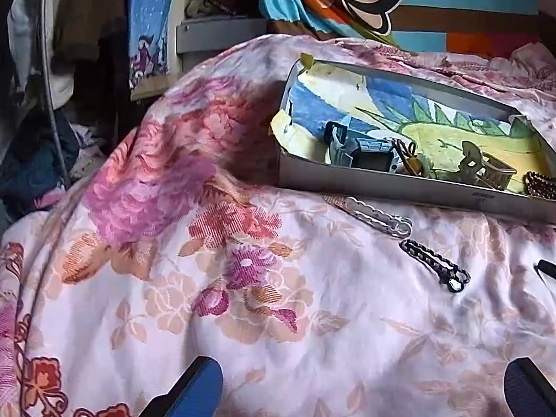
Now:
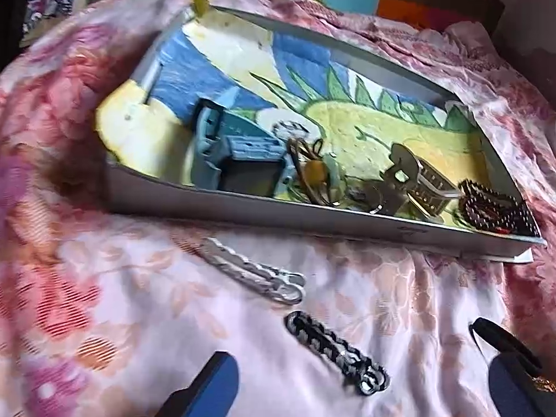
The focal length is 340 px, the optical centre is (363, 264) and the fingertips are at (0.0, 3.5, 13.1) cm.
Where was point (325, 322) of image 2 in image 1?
[426, 245]
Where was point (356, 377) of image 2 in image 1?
[448, 276]
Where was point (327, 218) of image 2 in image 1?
[425, 187]
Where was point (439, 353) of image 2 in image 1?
[509, 277]
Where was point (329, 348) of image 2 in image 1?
[429, 258]
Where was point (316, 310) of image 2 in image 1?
[419, 239]
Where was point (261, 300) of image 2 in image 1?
[384, 235]
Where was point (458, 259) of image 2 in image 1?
[526, 226]
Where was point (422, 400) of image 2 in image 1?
[496, 297]
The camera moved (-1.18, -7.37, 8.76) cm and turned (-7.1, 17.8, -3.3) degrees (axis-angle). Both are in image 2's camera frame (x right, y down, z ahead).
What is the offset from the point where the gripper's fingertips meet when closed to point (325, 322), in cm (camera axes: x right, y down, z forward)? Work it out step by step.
Same point in image 1: (426, 245)
Lens distortion: small
With the camera's turn undone = (426, 245) rotated by (7.1, -17.8, 3.3) degrees = (322, 203)
Disparity in y = 203 - 322 = -119 px
Pixels from centre = 203 - 264 = -61 px
Depth = (focal length * move down - pixels from centre * move ahead) / disparity = (340 * (-7.37) - (-61) * 8.76) / (-119) = (-2505.8 - (-534.36)) / (-119) = -1971.44 / (-119) = 16.6 cm
Right of the camera = (x - centre x) * depth / focal length = (325 - 363) * 16.6 / 340 = -1.9 cm
Down from the camera = (y - centre y) * depth / focal length = (322 - 264) * 16.6 / 340 = 2.8 cm
From the fingertips = (right, down, depth) - fingertips = (-1.9, 2.8, 16.6) - (0.0, 3.5, 13.1) = (-1.9, -0.7, 3.5) cm
Between the fingers? no
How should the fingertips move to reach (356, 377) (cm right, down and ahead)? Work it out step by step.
Same point in image 1: (448, 276)
Lens distortion: small
With the camera's turn undone = (448, 276) rotated by (7.1, -17.8, 3.3) degrees = (341, 235)
Disparity in y = 235 - 377 = -142 px
Pixels from centre = 235 - 264 = -29 px
Depth = (focal length * move down - pixels from centre * move ahead) / disparity = (340 * (-7.37) - (-29) * 8.76) / (-142) = (-2505.8 - (-254.04)) / (-142) = -2251.76 / (-142) = 15.9 cm
Right of the camera ~ -0.3 cm
Down from the camera ~ 5.5 cm
From the fingertips = (right, down, depth) - fingertips = (-0.3, 5.5, 15.9) - (0.0, 3.5, 13.1) = (-0.3, 2.0, 2.8) cm
Between the fingers? no
